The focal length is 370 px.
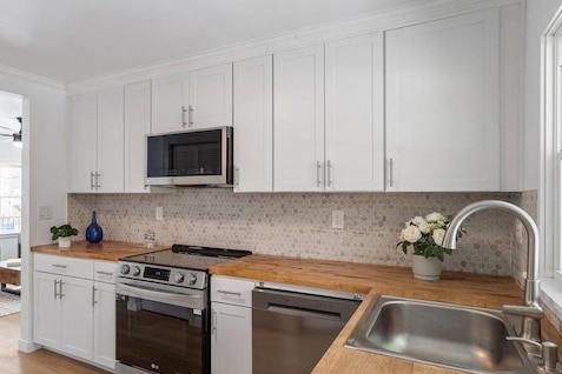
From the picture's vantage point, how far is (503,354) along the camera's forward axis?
135 cm

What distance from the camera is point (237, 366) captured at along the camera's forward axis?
2.16 metres

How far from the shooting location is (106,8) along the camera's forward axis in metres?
1.99

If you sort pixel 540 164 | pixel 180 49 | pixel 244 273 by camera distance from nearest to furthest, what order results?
pixel 540 164, pixel 244 273, pixel 180 49

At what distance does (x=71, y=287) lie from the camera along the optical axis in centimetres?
279

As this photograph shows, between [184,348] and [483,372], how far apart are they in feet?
5.77

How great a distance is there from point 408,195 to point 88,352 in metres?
2.61

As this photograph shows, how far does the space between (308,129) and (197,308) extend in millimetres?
1311

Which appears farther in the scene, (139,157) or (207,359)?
(139,157)

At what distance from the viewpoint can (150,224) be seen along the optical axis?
330 cm

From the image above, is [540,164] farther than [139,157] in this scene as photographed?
No

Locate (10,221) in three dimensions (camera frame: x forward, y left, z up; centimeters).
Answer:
(643, 507, -65)

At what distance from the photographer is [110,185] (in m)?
3.13

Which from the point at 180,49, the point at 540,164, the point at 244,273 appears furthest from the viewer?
the point at 180,49

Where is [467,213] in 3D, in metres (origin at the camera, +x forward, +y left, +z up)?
(1.22, -0.58, -0.08)

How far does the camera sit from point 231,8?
2072 mm

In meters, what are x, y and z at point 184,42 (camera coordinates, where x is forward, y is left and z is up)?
(2.51, 0.67, 0.99)

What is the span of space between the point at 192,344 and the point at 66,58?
2297mm

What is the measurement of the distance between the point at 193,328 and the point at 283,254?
844mm

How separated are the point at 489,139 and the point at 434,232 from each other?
1.78 ft

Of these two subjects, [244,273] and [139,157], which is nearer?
[244,273]

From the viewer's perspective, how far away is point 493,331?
1450mm

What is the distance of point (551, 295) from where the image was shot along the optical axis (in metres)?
1.35
